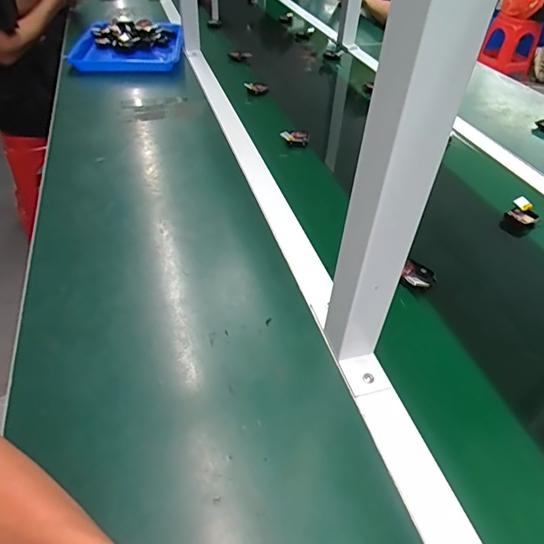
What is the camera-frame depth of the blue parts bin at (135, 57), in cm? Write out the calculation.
Edge pixels: (69, 50), (182, 49)
Real size parallel to the image plane ≈ 27.9 cm
Size in pixels = √((182 - 69)² + (50 - 49)²) = 113 px
Focal length ≈ 420 px
Depth = focal length × real size / size in pixels = 420 × 27.9 / 113 = 103.7 cm
